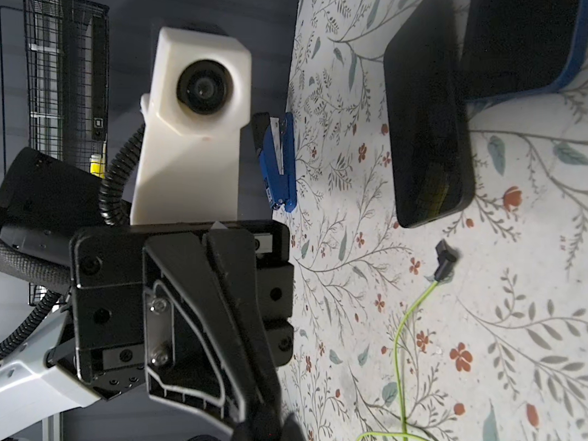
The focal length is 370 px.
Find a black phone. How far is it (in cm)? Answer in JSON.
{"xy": [433, 168], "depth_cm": 24.7}
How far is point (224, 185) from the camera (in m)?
0.168
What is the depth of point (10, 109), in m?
0.568
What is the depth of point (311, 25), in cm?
51.1
